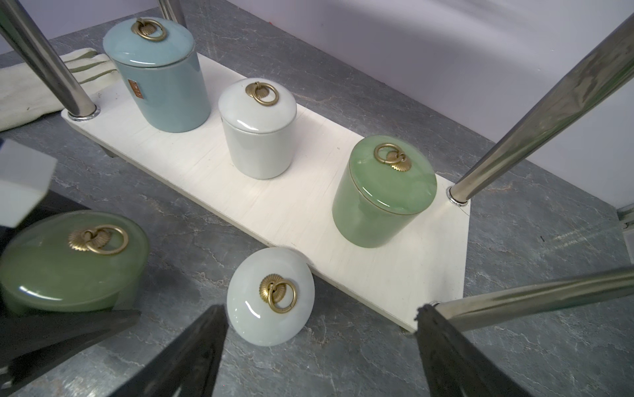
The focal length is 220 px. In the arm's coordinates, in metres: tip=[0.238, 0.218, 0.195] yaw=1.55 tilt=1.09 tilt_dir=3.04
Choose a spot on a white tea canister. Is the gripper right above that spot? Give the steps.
White tea canister: pixel (271, 284)
Going straight down, the gripper lands at: (292, 345)
Error right in the picture ≈ -0.027 m
Error up in the picture ≈ 0.035 m
Picture right, in the arm's axes = (cos(yaw), sin(yaw)) = (cos(1.55), sin(1.55)) = (0.021, 1.000)
Picture up, in the arm's axes = (-sin(yaw), cos(yaw)) = (-1.000, 0.021)
Move = error right × picture right + error up × picture up = -0.027 × (0.021, 1.000) + 0.035 × (-1.000, 0.021) = (-0.036, -0.026) m
Goal = tip + move = (0.238, 0.218) + (-0.036, -0.026) = (0.202, 0.192) m
Distance to move = √((-0.036)² + (-0.026)²) = 0.044 m
Lined up (within 0.02 m)? 0.044 ≥ 0.02, so no
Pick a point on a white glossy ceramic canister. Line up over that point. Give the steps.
White glossy ceramic canister: pixel (256, 104)
Going straight down, the gripper lands at: (292, 345)
Error right in the picture ≈ -0.056 m
Error up in the picture ≈ 0.167 m
Picture right, in the arm's axes = (cos(yaw), sin(yaw)) = (cos(1.55), sin(1.55)) = (0.021, 1.000)
Picture up, in the arm's axes = (-sin(yaw), cos(yaw)) = (-1.000, 0.021)
Move = error right × picture right + error up × picture up = -0.056 × (0.021, 1.000) + 0.167 × (-1.000, 0.021) = (-0.168, -0.052) m
Goal = tip + move = (0.238, 0.218) + (-0.168, -0.052) = (0.070, 0.166) m
Distance to move = √((-0.168)² + (-0.052)²) = 0.176 m
Lined up before moving (within 0.02 m)? 0.176 ≥ 0.02, so no
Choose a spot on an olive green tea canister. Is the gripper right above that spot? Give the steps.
Olive green tea canister: pixel (386, 191)
Going straight down, the gripper lands at: (292, 345)
Error right in the picture ≈ 0.058 m
Error up in the picture ≈ 0.092 m
Picture right, in the arm's axes = (cos(yaw), sin(yaw)) = (cos(1.55), sin(1.55)) = (0.021, 1.000)
Picture up, in the arm's axes = (-sin(yaw), cos(yaw)) = (-1.000, 0.021)
Move = error right × picture right + error up × picture up = 0.058 × (0.021, 1.000) + 0.092 × (-1.000, 0.021) = (-0.091, 0.060) m
Goal = tip + move = (0.238, 0.218) + (-0.091, 0.060) = (0.147, 0.278) m
Distance to move = √((-0.091)² + 0.060²) = 0.109 m
Lined up (within 0.02 m)? 0.109 ≥ 0.02, so no
